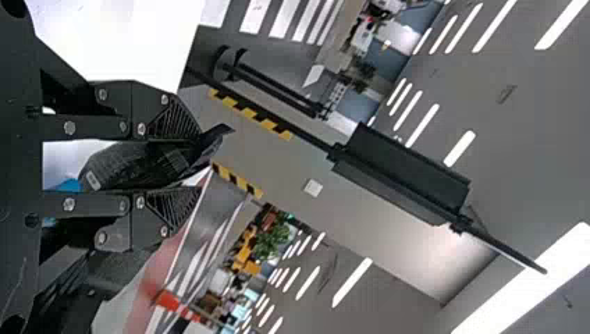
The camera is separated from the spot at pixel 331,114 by 9672 millimetres.
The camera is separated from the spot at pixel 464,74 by 5290 millimetres.
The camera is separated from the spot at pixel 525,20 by 4179 millimetres.
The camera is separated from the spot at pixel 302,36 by 4055 millimetres.
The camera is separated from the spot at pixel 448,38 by 7058 millimetres.
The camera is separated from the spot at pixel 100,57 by 367 millimetres.
